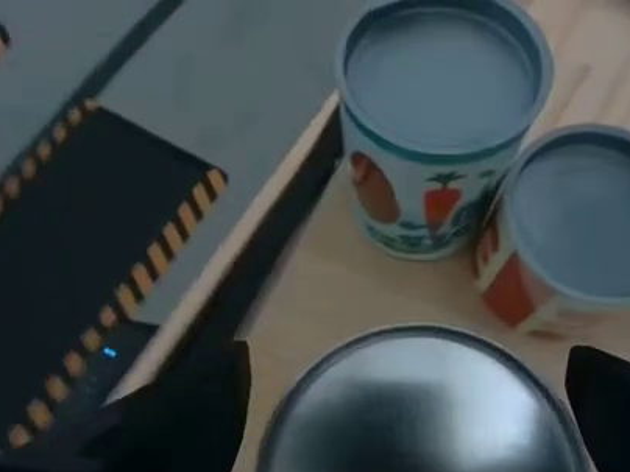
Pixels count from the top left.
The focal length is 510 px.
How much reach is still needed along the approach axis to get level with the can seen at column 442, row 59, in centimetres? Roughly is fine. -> 8
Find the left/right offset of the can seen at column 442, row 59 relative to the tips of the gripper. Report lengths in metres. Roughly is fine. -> right 0.01
